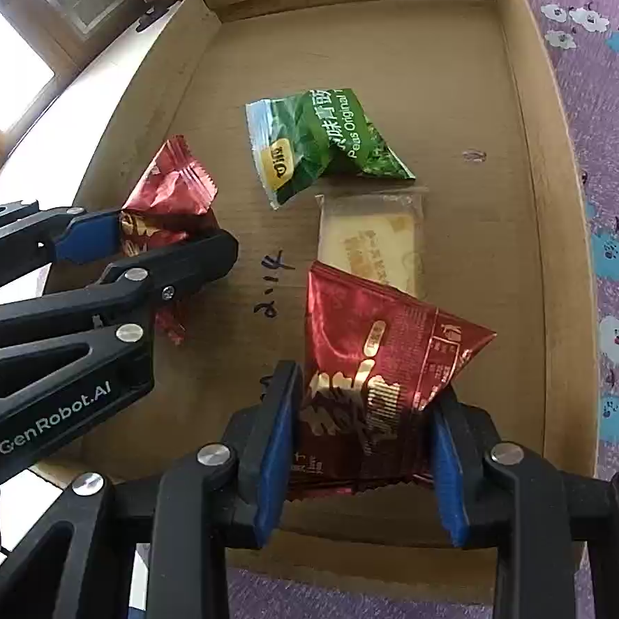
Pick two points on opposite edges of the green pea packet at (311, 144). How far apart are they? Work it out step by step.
Real size ≈ 5.1 cm
Edge pixels: (252, 157), (380, 131)
Size in the image = √((380 - 252)² + (157 - 131)²) = 131 px
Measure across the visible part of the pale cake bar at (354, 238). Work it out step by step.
Real size ≈ 3.8 cm
Edge pixels: (318, 238), (422, 240)
Size in the image = √((422 - 318)² + (240 - 238)²) = 104 px
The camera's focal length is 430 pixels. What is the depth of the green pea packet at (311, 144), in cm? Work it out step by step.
Distance from the camera = focal length × real size / size in the image = 430 × 5.1 / 131 = 16.7 cm
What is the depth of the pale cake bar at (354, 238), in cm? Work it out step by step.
Distance from the camera = focal length × real size / size in the image = 430 × 3.8 / 104 = 15.7 cm
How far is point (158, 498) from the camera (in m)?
0.061
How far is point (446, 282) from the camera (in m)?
0.158
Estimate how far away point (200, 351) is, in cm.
16.3
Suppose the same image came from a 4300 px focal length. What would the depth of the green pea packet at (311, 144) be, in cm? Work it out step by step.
Distance from the camera = focal length × real size / size in the image = 4300 × 5.1 / 131 = 167.4 cm
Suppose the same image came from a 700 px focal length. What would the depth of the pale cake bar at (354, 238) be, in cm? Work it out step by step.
Distance from the camera = focal length × real size / size in the image = 700 × 3.8 / 104 = 25.6 cm
